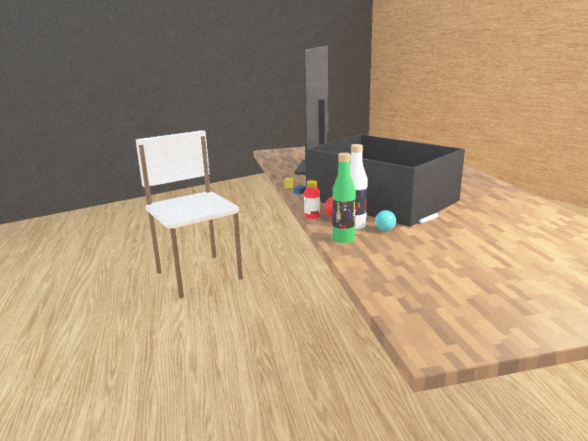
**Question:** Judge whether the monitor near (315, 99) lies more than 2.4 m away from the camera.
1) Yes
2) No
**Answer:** 2

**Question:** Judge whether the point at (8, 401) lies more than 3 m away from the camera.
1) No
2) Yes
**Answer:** 1

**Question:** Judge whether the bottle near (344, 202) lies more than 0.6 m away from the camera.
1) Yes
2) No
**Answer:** 1

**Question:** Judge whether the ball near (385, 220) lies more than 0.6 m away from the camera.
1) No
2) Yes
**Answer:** 2

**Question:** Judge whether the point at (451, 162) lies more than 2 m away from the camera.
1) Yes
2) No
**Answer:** 2

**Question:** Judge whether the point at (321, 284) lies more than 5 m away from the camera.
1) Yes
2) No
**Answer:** 2

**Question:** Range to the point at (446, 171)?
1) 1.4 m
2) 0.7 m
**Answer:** 1

